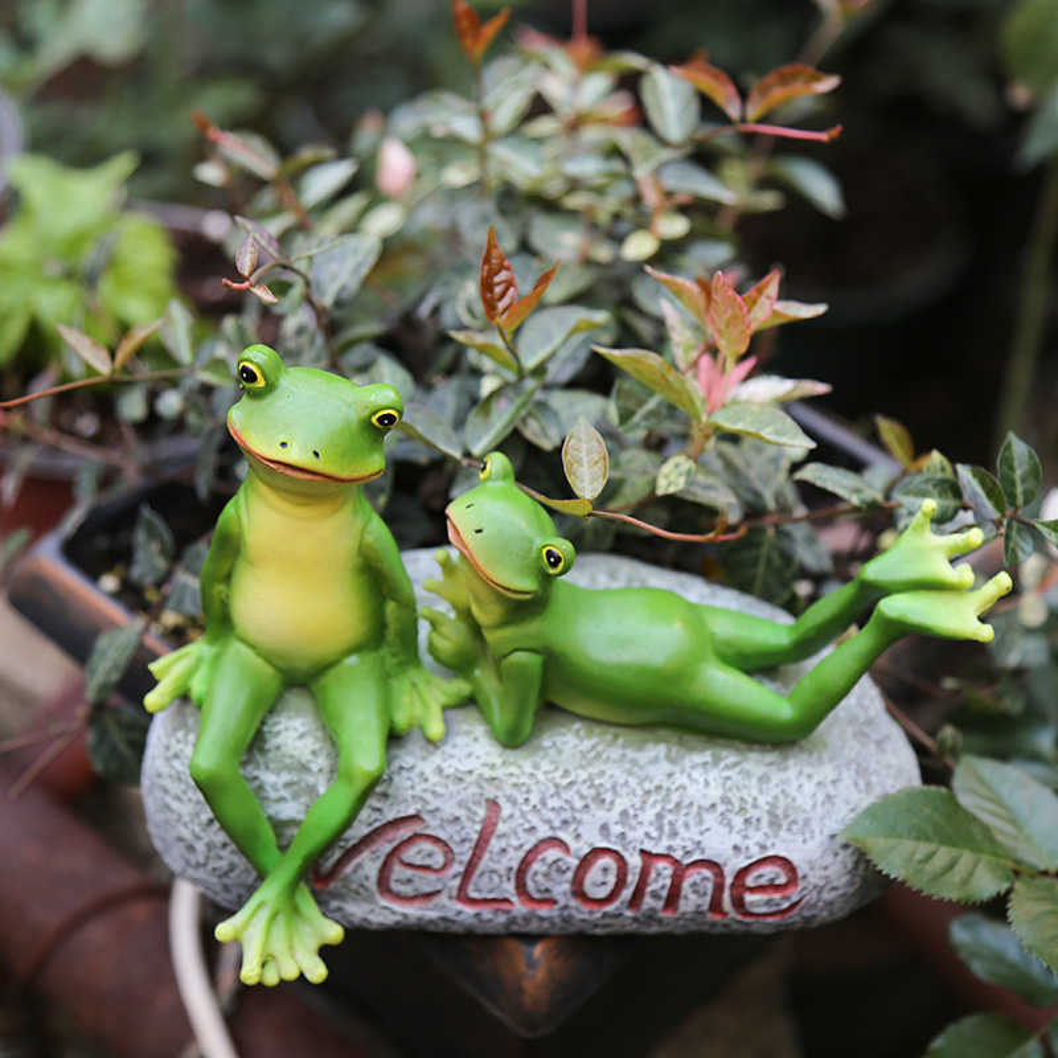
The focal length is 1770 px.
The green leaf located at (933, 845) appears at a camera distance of 16.3 inches.
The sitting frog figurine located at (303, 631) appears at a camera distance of 15.6 inches.
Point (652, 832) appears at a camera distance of 16.2 inches.
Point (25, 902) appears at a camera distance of 21.0 inches.
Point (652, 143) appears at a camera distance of 20.0 inches.
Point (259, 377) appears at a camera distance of 14.4 inches.
